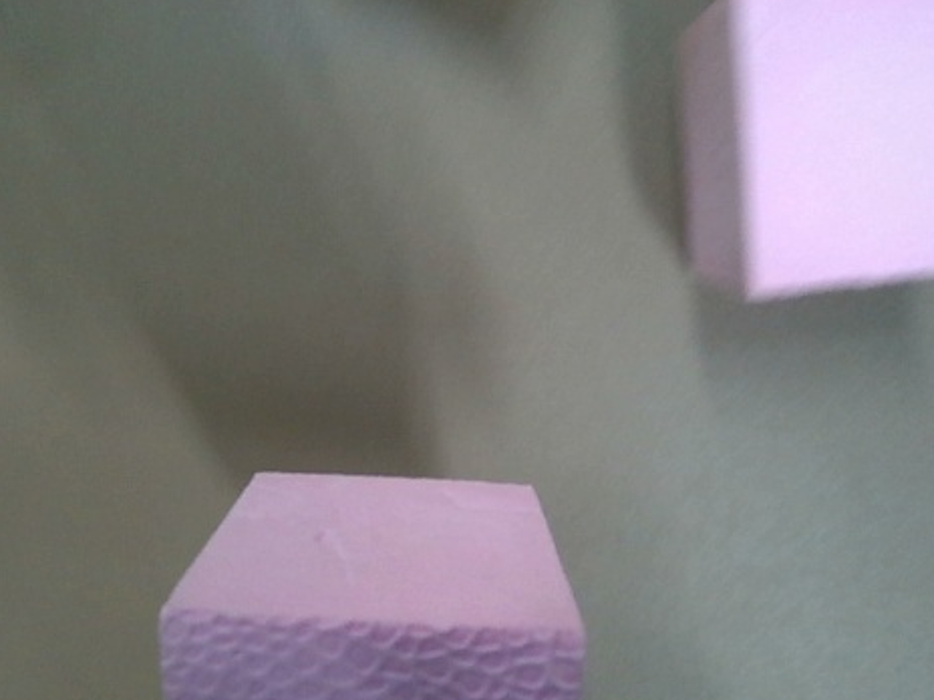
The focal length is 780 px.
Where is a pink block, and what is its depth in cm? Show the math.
Pixel: (375, 634)
Endpoints: (164, 682), (580, 682)
Size in pixels = 580 - 164 = 416 px
Real size: about 5.8 cm
Distance from the camera = focal length * real size / size in pixels = 780 * 5.8 / 416 = 10.9 cm
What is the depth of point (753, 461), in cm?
23.4
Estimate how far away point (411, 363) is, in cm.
23.6
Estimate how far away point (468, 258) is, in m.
0.227
